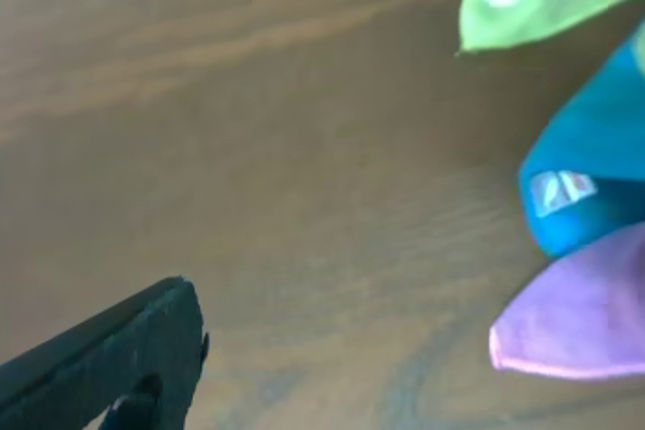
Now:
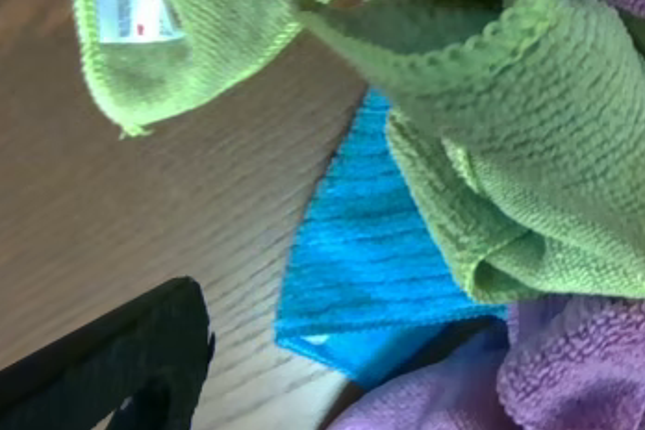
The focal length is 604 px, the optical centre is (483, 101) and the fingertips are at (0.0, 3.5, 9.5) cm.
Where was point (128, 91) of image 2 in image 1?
[482, 18]
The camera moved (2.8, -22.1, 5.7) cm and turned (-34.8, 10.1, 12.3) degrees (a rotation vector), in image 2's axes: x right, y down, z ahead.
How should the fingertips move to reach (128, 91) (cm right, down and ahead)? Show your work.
Same point in image 1: (482, 18)
Lens distortion: small
Without the rotation = (482, 18) rotated by (34.8, -10.1, -12.3) degrees = (277, -443)
Disparity in y = -443 - 91 = -534 px
Pixels from centre = -443 - 101 = -544 px
Depth = (focal length * move down - pixels from centre * move ahead) / disparity = (604 * (-22.1) - (-544) * 5.7) / (-534) = (-13348.4 - (-3100.8)) / (-534) = -10247.6 / (-534) = 19.2 cm
Right of the camera = (x - centre x) * depth / focal length = (128 - 483) * 19.2 / 604 = -11.3 cm
Down from the camera = (y - centre y) * depth / focal length = (91 - 101) * 19.2 / 604 = -0.3 cm
Offset = (right, down, depth) - fingertips = (-11.3, -0.3, 19.2) - (0.0, 3.5, 9.5) = (-11.3, -3.8, 9.7) cm
Would the fingertips close on that exact spot? no
